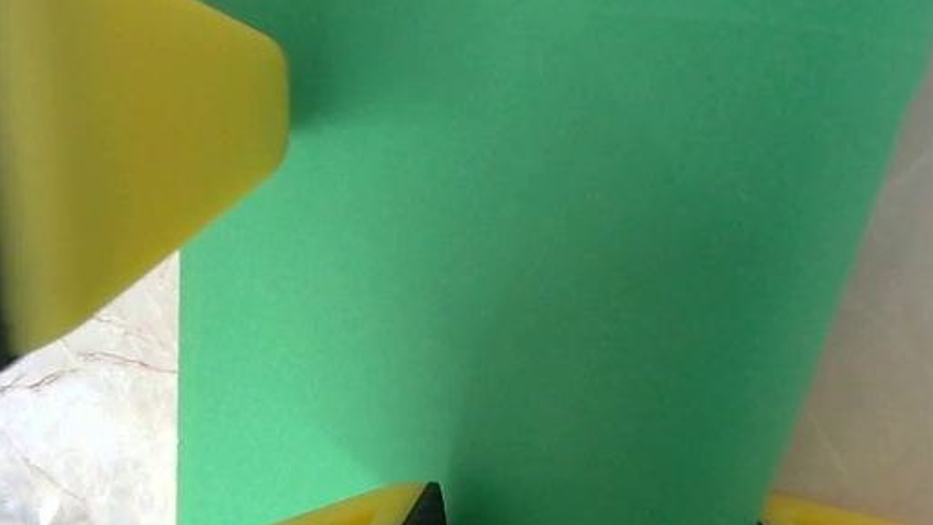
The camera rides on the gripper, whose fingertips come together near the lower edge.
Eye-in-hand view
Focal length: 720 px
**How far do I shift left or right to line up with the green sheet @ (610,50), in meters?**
right: 0.002

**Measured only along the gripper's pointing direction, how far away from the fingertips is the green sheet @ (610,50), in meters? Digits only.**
0.012

